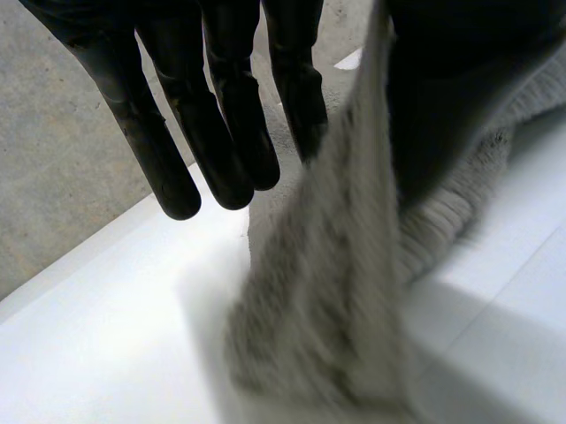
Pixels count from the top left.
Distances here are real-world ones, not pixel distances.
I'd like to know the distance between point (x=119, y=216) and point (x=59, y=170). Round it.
11 centimetres.
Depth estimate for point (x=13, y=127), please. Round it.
48 centimetres.
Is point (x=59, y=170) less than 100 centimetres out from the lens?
Yes.
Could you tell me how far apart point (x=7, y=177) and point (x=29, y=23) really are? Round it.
21 centimetres.
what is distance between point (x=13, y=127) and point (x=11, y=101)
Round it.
4 centimetres.
